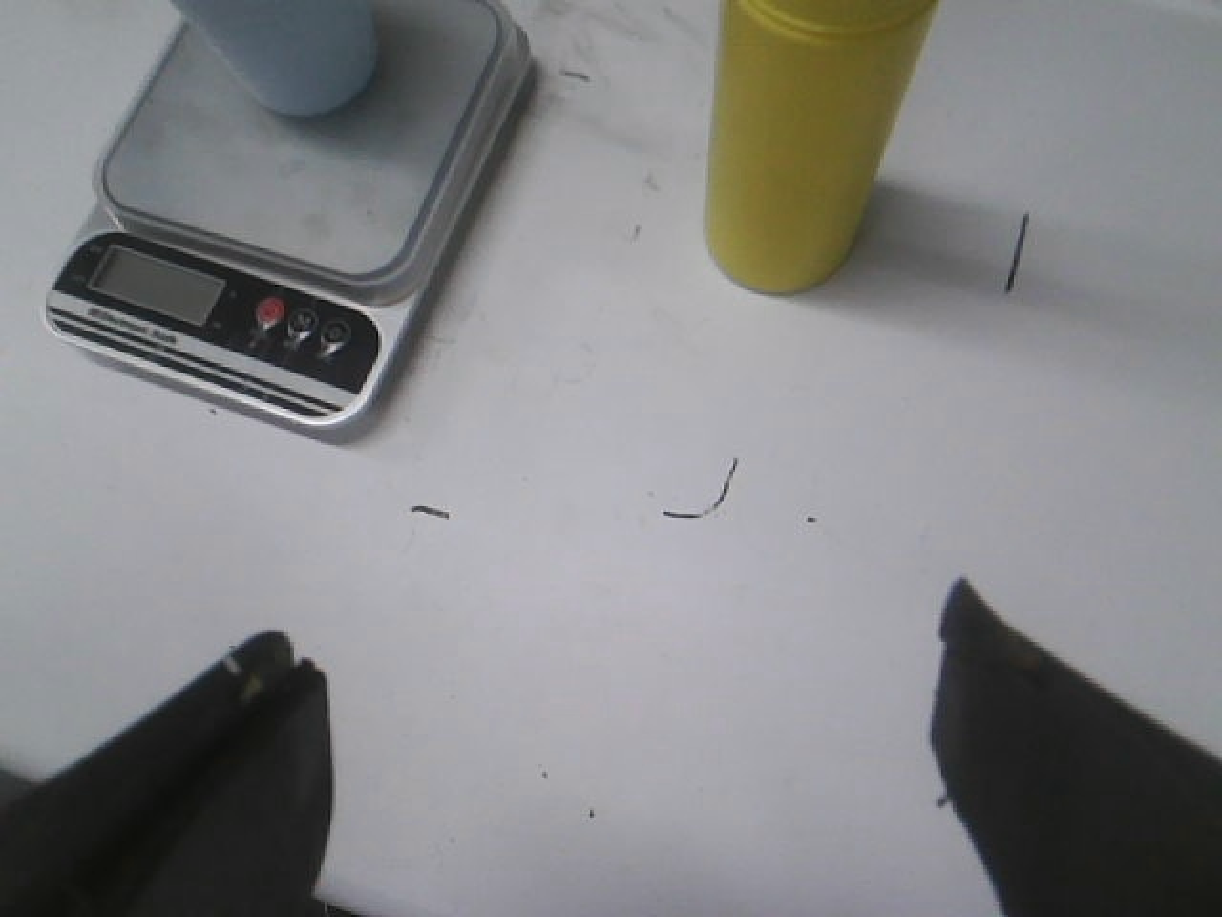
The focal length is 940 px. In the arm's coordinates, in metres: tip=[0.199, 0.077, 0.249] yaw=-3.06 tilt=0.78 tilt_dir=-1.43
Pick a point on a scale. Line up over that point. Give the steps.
Scale: at (256, 253)
Spot straight below the gripper: (672, 799)
Gap right in the image ≈ -0.153 m
Gap up in the image ≈ 0.200 m
Image right, in the arm's axes = (cos(yaw), sin(yaw)) = (cos(-3.06), sin(-3.06)) = (-0.997, -0.082)
Image up, in the arm's axes = (-sin(yaw), cos(yaw)) = (0.082, -0.997)
Move = gap right × image right + gap up × image up = -0.153 × (-0.997, -0.082) + 0.200 × (0.082, -0.997) = (0.169, -0.187) m
Goal = tip + move = (0.199, 0.077) + (0.169, -0.187) = (0.368, -0.110) m
Distance to move = √(0.169² + (-0.187)²) = 0.252 m
Lined up already (within 0.02 m)? 0.252 ≥ 0.02, so no
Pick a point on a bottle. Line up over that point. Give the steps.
Bottle: at (812, 71)
Spot straight below the gripper: (672, 799)
Gap right in the image ≈ 0.051 m
Gap up in the image ≈ 0.183 m
Image right, in the arm's axes = (cos(yaw), sin(yaw)) = (cos(-3.06), sin(-3.06)) = (-0.997, -0.082)
Image up, in the arm's axes = (-sin(yaw), cos(yaw)) = (0.082, -0.997)
Move = gap right × image right + gap up × image up = 0.051 × (-0.997, -0.082) + 0.183 × (0.082, -0.997) = (-0.036, -0.187) m
Goal = tip + move = (0.199, 0.077) + (-0.036, -0.187) = (0.163, -0.110) m
Distance to move = √((-0.036)² + (-0.187)²) = 0.190 m
Lined up already (within 0.02 m)? 0.190 ≥ 0.02, so no
